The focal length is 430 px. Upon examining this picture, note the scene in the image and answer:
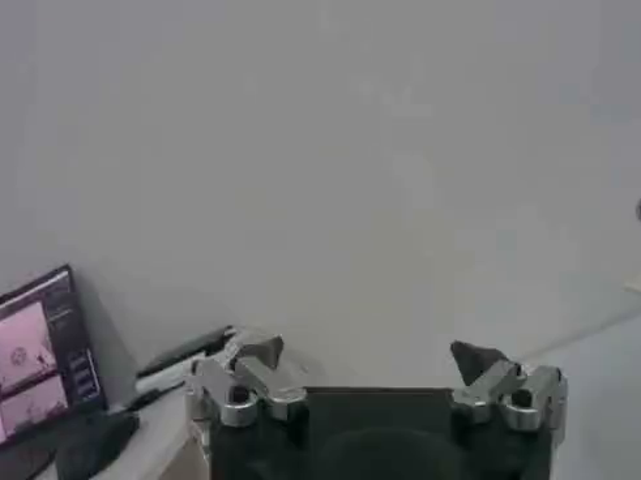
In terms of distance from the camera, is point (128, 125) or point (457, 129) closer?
point (457, 129)

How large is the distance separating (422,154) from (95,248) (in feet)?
1.857

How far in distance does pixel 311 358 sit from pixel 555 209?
0.442m

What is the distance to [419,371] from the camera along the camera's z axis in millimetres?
683

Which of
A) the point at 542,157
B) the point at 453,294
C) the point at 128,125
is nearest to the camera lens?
the point at 542,157

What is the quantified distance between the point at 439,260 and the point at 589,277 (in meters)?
0.217

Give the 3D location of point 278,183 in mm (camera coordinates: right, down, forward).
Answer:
(-63, -88, 671)

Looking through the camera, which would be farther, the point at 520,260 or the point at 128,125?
the point at 128,125

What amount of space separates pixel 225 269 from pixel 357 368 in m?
0.271

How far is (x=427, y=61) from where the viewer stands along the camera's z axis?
58.9 centimetres

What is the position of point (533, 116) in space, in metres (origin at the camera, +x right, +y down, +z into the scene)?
(0.294, -0.170, 0.575)

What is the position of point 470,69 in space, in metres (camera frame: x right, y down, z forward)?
(0.207, -0.235, 0.580)

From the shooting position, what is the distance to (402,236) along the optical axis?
647 millimetres

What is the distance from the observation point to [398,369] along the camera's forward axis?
27.15 inches

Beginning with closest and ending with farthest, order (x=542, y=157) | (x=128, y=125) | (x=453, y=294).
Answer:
(x=542, y=157) < (x=453, y=294) < (x=128, y=125)

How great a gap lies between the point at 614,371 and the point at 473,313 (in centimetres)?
19.5

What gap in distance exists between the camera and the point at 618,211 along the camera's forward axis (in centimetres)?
57.6

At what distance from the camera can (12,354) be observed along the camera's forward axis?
0.772 meters

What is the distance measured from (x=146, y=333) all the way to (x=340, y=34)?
22.99 inches

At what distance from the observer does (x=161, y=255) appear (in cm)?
73.6

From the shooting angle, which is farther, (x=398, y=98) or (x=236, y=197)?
(x=236, y=197)

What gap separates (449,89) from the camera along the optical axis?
0.591 meters

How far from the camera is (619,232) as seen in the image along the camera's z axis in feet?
1.905
